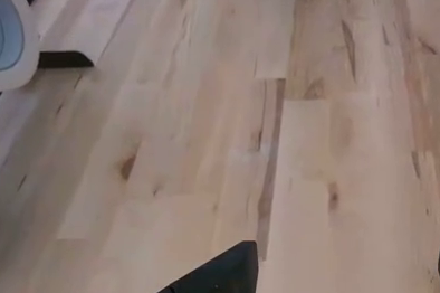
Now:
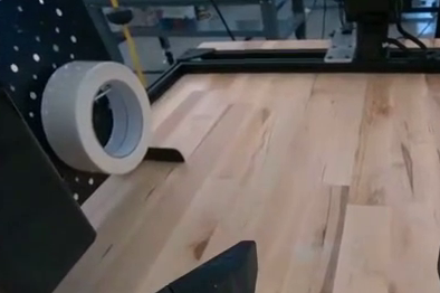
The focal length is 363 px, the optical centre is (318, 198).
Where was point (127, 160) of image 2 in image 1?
[15, 72]
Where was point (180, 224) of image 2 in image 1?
[100, 142]
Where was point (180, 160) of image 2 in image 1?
[87, 64]
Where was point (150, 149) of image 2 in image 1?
[44, 54]
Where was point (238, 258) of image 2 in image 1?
on the gripper
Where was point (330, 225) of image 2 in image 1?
[266, 125]
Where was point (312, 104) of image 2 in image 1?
out of view
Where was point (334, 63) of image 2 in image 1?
out of view
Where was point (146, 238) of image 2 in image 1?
[64, 162]
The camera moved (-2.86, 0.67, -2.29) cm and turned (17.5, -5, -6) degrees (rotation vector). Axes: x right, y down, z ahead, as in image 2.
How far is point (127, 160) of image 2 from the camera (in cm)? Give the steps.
Same point in image 1: (15, 72)
Lens distortion: too large to triangulate
Depth by eye ≈ 39.1 cm
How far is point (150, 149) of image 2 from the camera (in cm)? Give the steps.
Same point in image 1: (44, 54)
Lens distortion: too large to triangulate
Depth by eye ≈ 47.0 cm
